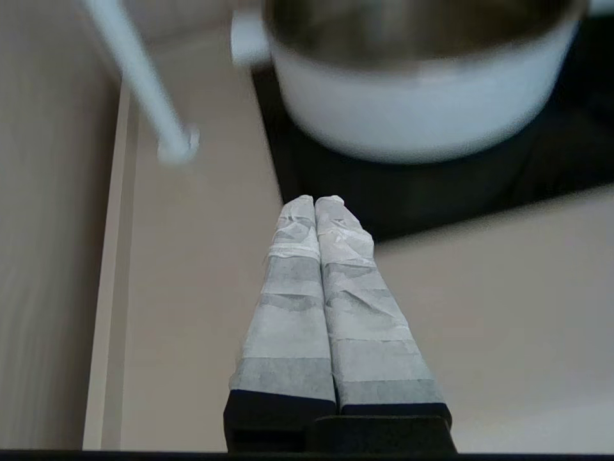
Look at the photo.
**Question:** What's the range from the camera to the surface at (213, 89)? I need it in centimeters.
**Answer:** 56.0 cm

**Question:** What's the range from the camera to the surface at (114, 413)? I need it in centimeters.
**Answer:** 32.0 cm

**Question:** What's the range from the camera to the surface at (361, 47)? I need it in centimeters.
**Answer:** 55.7 cm

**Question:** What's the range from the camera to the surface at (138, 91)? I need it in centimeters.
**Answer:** 44.3 cm

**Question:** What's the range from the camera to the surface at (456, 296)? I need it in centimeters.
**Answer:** 35.1 cm

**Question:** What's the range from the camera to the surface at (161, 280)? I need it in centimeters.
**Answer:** 39.6 cm

